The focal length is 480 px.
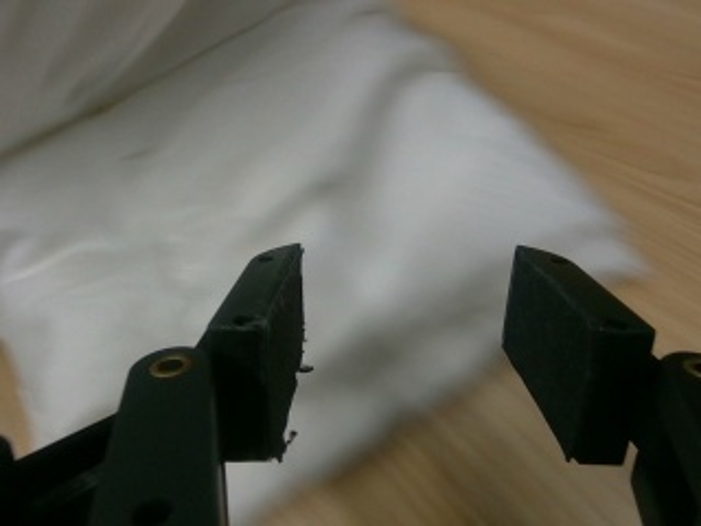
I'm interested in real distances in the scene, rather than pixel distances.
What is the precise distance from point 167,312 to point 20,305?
0.07 meters

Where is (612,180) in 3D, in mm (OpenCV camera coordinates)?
(110, -34, 197)

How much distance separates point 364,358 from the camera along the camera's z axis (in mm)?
169

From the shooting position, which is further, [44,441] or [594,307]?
[44,441]

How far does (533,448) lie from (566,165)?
121 mm

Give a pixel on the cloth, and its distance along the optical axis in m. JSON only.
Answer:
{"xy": [226, 143], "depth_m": 0.238}

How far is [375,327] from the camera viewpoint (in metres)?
0.17

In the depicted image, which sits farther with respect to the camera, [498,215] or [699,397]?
[498,215]

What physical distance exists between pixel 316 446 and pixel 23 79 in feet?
0.91

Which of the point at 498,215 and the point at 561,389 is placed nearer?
the point at 561,389

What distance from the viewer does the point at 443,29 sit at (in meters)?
0.27

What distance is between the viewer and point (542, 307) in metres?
0.09

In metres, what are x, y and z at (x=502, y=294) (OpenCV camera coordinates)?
(0.057, 0.012, 0.175)

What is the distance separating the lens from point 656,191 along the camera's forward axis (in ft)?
0.63

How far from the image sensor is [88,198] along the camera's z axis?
0.756ft

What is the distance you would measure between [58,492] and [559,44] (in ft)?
0.92

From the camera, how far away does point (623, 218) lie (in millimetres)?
186

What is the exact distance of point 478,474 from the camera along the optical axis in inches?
5.71
